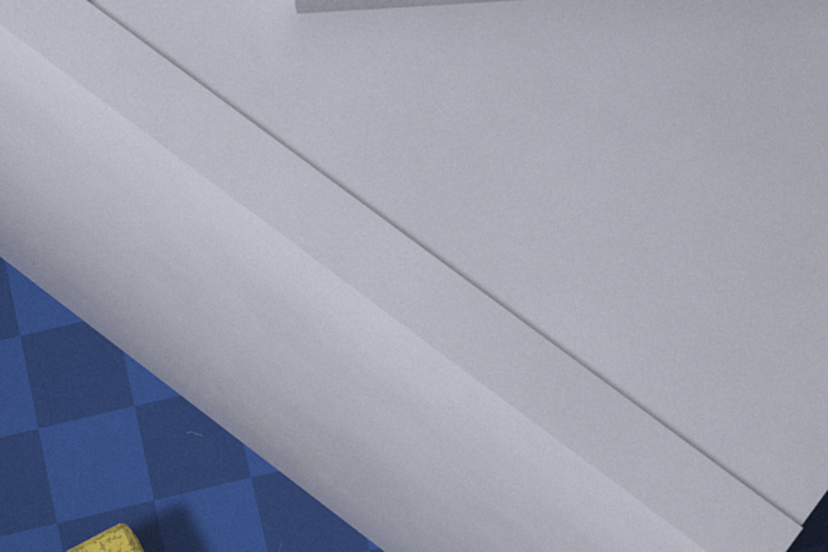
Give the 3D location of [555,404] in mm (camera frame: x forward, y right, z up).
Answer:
(442, 27, -24)

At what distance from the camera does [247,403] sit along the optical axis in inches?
27.42

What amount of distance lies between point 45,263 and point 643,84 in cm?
32.5

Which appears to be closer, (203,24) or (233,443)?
(203,24)

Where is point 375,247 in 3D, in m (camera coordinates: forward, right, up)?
(0.451, -0.007, 0.005)

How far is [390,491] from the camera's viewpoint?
649 millimetres

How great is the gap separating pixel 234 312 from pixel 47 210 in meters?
0.092

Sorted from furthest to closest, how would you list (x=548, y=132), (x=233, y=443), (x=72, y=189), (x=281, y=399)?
1. (x=233, y=443)
2. (x=281, y=399)
3. (x=72, y=189)
4. (x=548, y=132)

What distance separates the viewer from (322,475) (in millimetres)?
721

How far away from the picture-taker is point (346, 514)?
0.764 m

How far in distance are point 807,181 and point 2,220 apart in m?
0.336

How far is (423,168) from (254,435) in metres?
0.309

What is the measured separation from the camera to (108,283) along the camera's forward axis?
0.679 m

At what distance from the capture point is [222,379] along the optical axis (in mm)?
688

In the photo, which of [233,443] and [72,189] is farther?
[233,443]

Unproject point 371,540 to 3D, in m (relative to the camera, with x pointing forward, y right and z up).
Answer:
(0.778, -0.014, -0.088)

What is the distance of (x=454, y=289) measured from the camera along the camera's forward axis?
448 mm

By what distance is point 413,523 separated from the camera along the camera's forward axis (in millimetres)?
674

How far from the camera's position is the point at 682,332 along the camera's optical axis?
446 mm

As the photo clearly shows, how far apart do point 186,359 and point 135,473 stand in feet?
0.315

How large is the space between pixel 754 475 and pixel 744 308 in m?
0.032

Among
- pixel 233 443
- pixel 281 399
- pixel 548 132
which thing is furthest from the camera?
pixel 233 443
